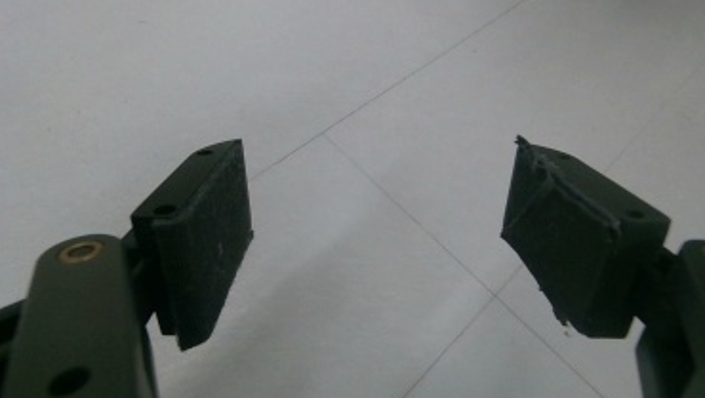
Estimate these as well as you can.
What is the Euclidean distance between pixel x=498, y=301 and pixel x=490, y=109 in centimetres?
9.1
What's the camera depth reading for pixel x=601, y=94 in centimetres?
20.2
Depth to pixel x=490, y=109, please. [centimetres]
19.1
